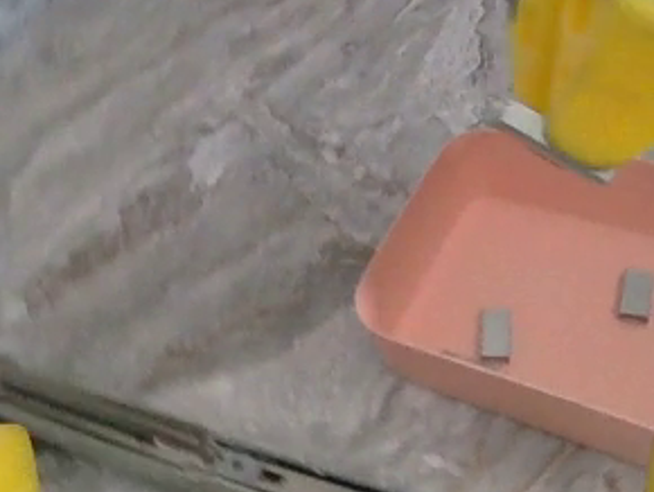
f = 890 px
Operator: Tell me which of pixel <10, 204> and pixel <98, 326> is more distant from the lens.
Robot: pixel <10, 204>
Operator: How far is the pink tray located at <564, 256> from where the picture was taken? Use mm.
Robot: 433 mm
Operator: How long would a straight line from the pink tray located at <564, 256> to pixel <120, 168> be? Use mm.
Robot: 272 mm
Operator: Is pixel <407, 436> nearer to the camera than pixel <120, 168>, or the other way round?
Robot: pixel <407, 436>
